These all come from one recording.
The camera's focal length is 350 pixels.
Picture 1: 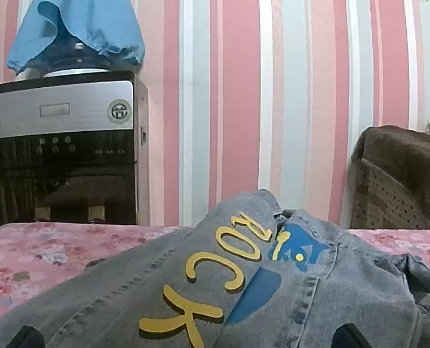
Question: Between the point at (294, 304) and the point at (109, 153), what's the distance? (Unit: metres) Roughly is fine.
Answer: 0.59 m

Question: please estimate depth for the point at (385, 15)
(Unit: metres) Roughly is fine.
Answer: 1.01 m

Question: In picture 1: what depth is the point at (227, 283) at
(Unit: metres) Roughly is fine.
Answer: 0.23 m

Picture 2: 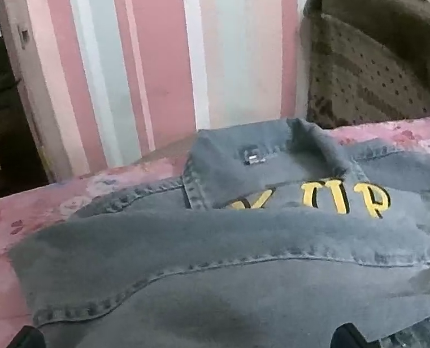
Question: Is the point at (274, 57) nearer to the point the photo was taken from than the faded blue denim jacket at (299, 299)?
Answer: no

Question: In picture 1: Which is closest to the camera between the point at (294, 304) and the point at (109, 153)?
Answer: the point at (294, 304)

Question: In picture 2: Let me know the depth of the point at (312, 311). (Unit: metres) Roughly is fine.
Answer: 0.17 m

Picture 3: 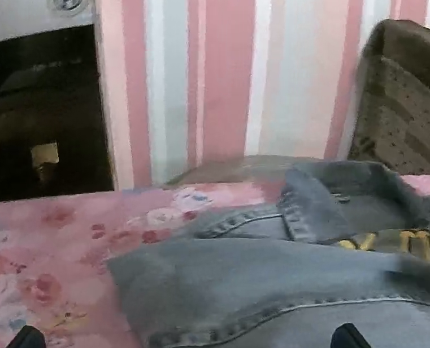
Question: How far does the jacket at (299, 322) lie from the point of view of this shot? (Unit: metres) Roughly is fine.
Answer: 0.18 m

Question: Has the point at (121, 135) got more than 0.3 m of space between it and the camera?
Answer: yes

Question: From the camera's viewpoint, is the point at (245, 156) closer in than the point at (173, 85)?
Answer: no

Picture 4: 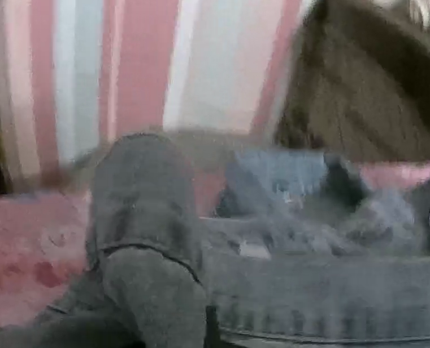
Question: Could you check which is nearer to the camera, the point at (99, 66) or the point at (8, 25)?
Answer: the point at (8, 25)

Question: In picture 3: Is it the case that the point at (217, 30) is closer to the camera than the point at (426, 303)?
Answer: no

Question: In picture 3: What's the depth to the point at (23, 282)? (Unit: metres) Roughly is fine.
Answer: 0.24 m

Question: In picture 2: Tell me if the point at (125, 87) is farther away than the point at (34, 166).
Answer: yes

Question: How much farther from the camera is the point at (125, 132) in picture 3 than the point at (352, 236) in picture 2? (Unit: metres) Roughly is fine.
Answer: 0.58 m

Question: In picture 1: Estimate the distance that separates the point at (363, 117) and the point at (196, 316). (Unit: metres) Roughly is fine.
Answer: 1.03 m

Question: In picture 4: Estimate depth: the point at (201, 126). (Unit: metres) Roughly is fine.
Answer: 0.85 m

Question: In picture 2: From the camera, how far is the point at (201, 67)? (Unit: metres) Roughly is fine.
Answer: 0.82 m

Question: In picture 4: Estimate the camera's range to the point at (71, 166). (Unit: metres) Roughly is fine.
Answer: 0.75 m

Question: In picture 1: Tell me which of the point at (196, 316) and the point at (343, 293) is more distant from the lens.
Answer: the point at (343, 293)

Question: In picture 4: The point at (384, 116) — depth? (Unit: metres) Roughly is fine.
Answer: 0.65 m

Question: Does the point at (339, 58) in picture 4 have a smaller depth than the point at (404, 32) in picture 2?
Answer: no

